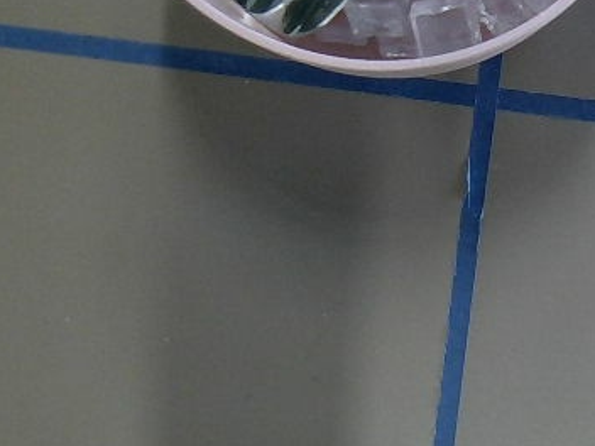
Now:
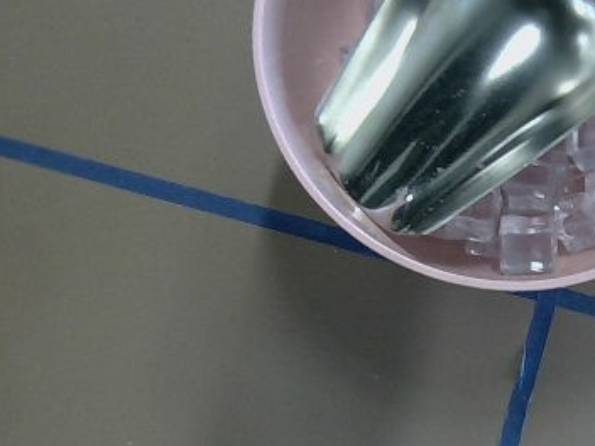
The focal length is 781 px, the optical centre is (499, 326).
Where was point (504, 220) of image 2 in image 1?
[414, 6]
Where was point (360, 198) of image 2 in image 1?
[247, 3]
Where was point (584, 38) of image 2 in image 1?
out of view
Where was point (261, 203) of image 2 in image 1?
[157, 41]
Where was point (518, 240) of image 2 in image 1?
[433, 25]
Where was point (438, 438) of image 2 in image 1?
[390, 269]
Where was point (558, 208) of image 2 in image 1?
out of view
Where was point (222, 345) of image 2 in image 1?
[144, 202]
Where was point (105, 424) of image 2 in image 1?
[40, 303]
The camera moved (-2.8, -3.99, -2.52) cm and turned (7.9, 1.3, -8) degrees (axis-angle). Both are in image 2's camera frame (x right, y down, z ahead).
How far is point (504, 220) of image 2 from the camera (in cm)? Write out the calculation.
Match in image 1: (414, 6)
Lens distortion: small
Without the rotation = (414, 6) rotated by (-7.9, -1.3, 8) degrees = (436, 116)
Disparity in y = 116 - 220 = -104 px
Pixels from centre = 116 - 326 = -210 px
Depth = (focal length * move down - pixels from centre * move ahead) / disparity = (781 * (-3.99) - (-210) * (-2.52)) / (-104) = (-3116.19 - 529.2) / (-104) = -3645.39 / (-104) = 35.1 cm
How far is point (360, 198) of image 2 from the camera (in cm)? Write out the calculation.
Match in image 1: (247, 3)
Lens distortion: small
Without the rotation = (247, 3) rotated by (-7.9, -1.3, 8) degrees = (278, 90)
Disparity in y = 90 - 198 = -108 px
Pixels from centre = 90 - 326 = -236 px
Depth = (focal length * move down - pixels from centre * move ahead) / disparity = (781 * (-3.99) - (-236) * (-2.52)) / (-108) = (-3116.19 - 594.72) / (-108) = -3710.91 / (-108) = 34.4 cm
